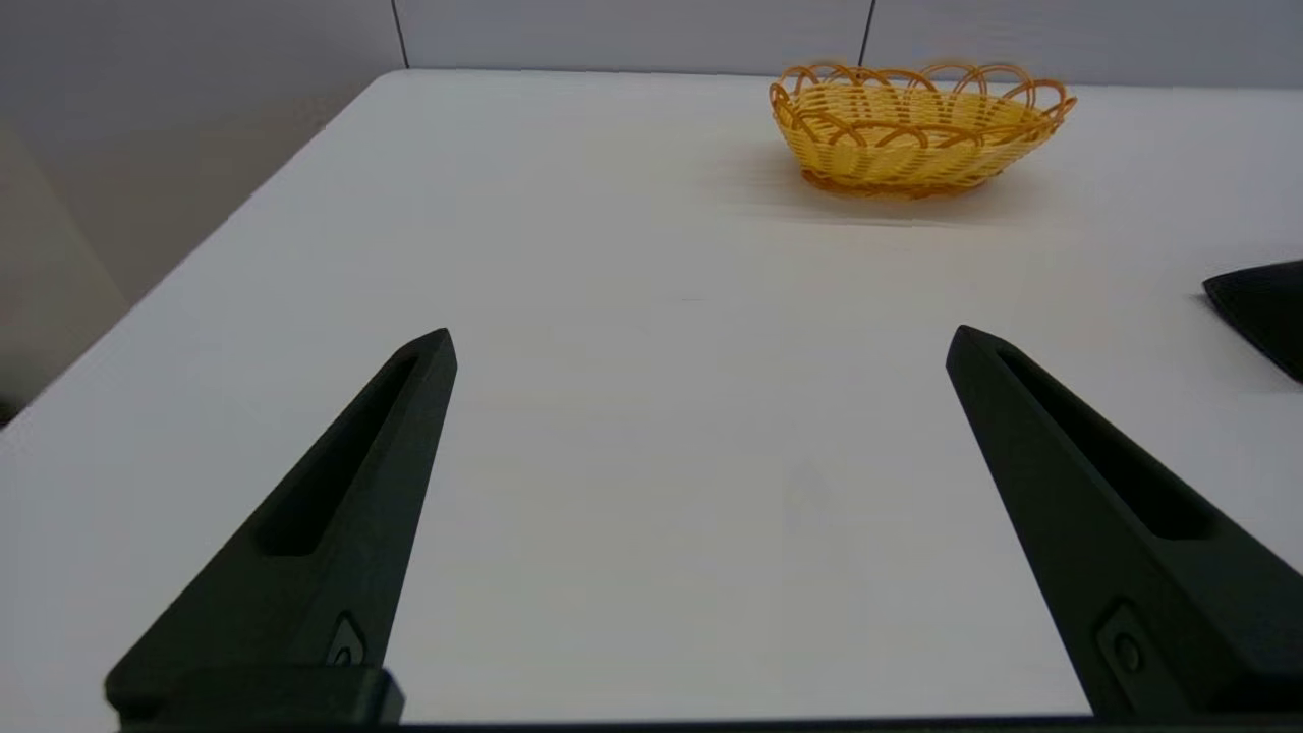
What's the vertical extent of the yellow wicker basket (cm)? 5.0cm
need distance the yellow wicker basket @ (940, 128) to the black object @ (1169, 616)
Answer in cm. 41.1cm
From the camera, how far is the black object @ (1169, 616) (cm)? 7.0cm
